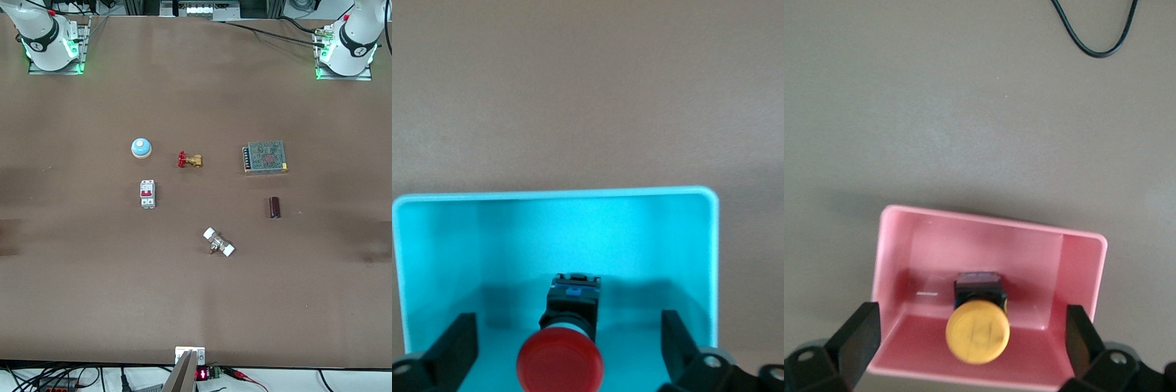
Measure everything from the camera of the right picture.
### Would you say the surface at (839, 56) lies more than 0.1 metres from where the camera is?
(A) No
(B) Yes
B

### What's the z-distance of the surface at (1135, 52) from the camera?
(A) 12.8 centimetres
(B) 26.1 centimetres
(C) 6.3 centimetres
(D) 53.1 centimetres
B

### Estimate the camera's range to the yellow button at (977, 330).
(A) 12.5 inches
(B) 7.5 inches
B

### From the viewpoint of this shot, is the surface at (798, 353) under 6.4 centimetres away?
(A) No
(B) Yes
A

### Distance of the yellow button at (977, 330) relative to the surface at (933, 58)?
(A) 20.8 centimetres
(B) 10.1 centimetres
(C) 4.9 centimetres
A

